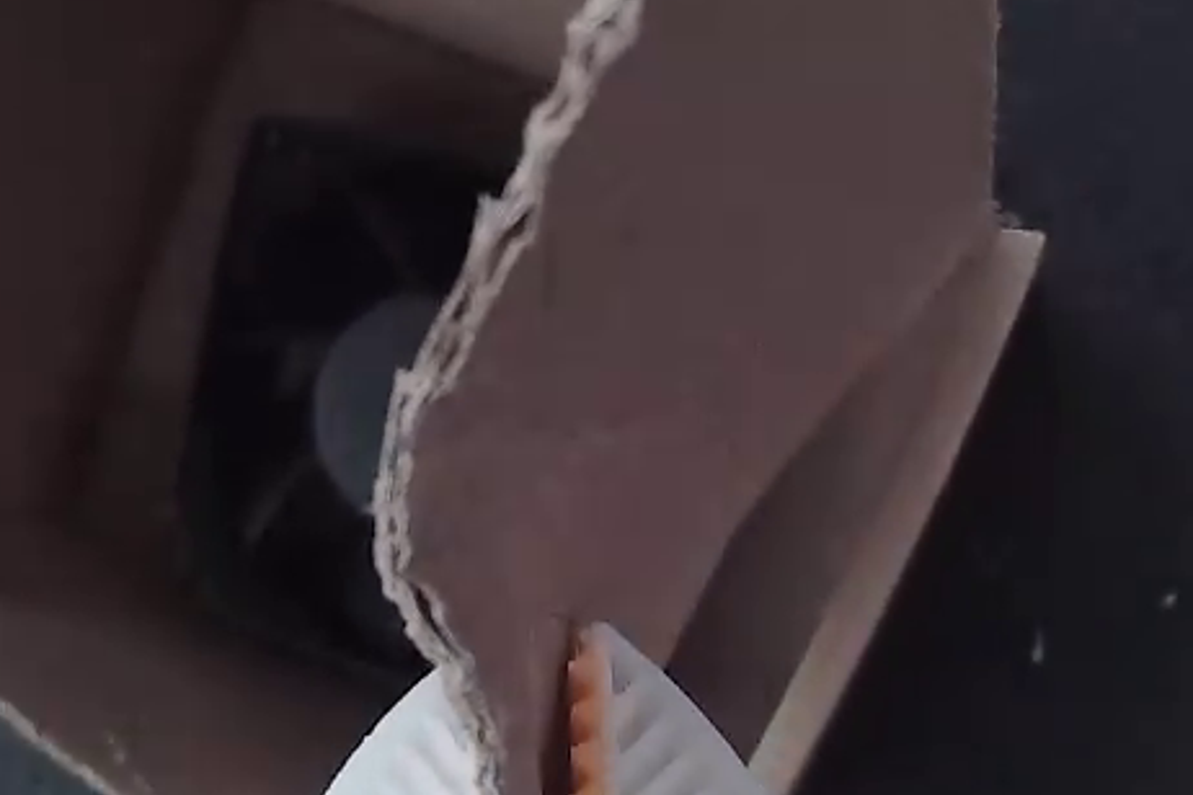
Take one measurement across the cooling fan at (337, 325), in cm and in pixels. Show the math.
Actual size ~ 9.7 cm
Endpoints: (288, 647), (367, 132)
Apparent size = sqrt((367 - 288)**2 + (647 - 132)**2) = 521 px
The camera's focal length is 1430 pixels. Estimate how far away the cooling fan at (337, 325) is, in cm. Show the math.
Depth = focal length * actual size / apparent size = 1430 * 9.7 / 521 = 26.6 cm
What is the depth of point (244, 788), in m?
0.208
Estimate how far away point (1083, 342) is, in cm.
23.6
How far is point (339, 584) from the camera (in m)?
0.261
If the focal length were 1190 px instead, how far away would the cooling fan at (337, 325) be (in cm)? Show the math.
Depth = focal length * actual size / apparent size = 1190 * 9.7 / 521 = 22.2 cm
